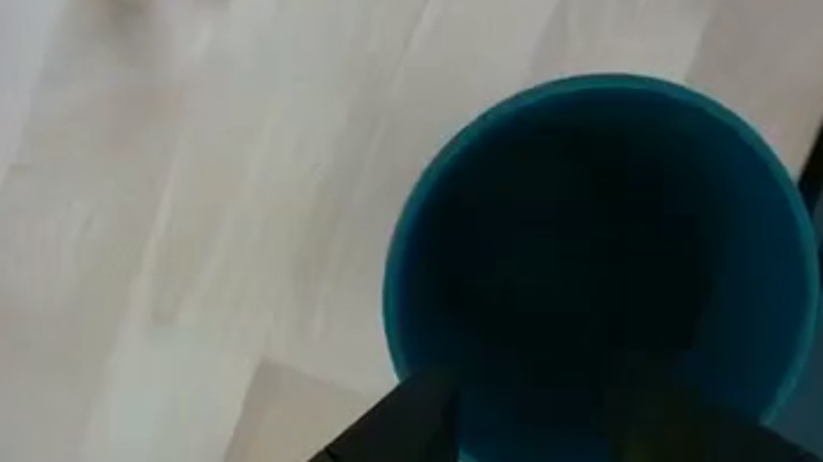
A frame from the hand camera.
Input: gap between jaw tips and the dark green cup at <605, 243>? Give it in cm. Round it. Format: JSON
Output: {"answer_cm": 11}
